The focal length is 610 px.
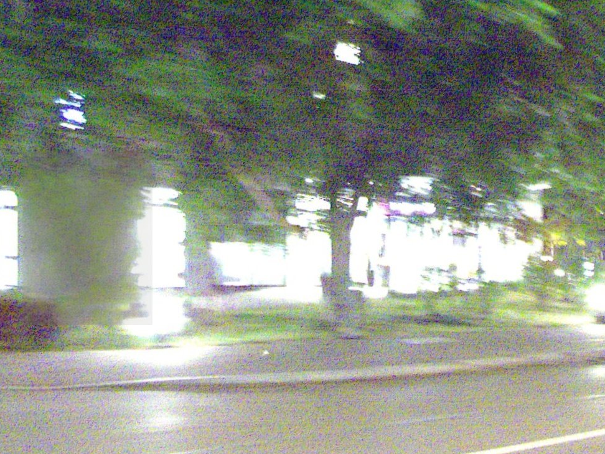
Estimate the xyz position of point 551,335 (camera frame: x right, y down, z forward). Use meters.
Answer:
(4.20, 1.76, 9.79)

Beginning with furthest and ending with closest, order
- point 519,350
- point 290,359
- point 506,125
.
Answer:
point 506,125
point 519,350
point 290,359

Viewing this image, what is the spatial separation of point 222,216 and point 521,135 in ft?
20.7

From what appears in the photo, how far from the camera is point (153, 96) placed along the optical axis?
26.1 feet

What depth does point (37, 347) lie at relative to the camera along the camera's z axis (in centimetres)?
1017

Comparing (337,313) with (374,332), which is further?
(337,313)

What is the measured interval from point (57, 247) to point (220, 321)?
35.5 feet

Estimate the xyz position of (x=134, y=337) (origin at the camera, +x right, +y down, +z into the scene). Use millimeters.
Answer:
(-2709, 1766, 10621)

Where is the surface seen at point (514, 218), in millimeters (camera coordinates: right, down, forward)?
(4989, -220, 13908)

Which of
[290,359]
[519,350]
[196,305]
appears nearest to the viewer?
[290,359]

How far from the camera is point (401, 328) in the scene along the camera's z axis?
10450 mm

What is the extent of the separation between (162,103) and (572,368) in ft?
21.6

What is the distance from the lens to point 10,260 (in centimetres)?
2350

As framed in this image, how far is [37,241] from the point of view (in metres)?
21.7

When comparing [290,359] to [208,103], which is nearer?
[290,359]

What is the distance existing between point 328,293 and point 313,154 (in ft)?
9.09

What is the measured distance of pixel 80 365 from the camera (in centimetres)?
851

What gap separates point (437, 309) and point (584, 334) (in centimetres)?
387

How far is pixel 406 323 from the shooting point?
432 inches

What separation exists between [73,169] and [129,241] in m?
2.80

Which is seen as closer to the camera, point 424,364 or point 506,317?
point 424,364

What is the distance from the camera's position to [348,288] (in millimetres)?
11517

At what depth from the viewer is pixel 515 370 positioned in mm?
7613
